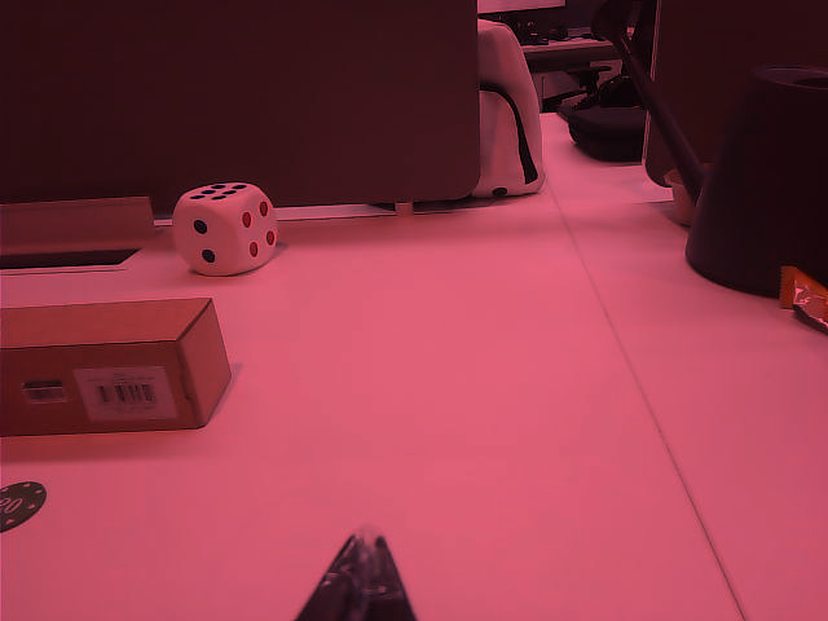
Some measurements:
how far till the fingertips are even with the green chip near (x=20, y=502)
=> 16.3 cm
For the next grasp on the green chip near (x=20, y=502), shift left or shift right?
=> Left
